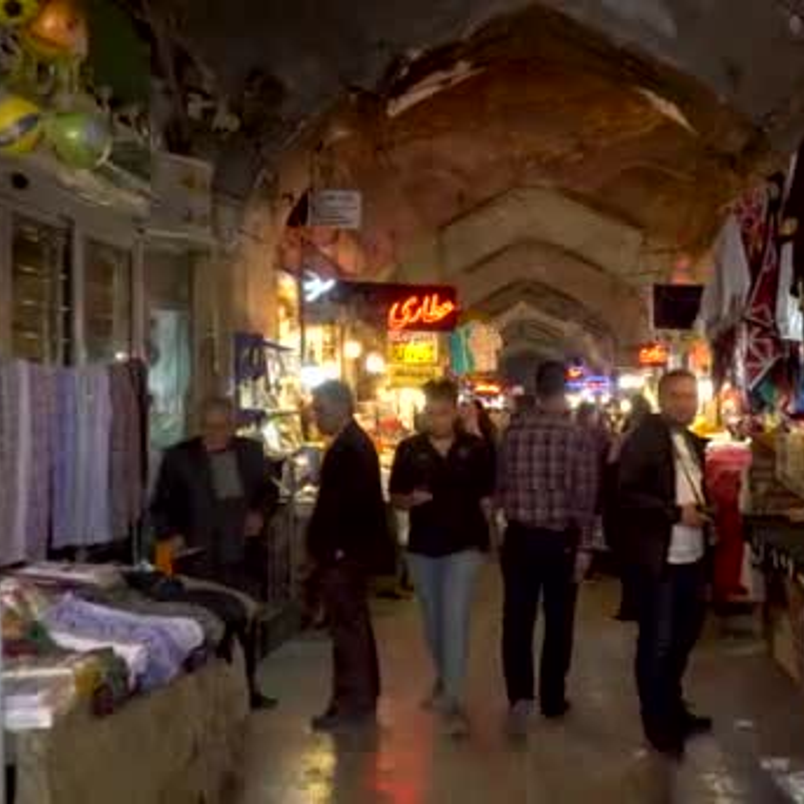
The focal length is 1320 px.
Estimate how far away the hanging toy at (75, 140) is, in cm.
561.3
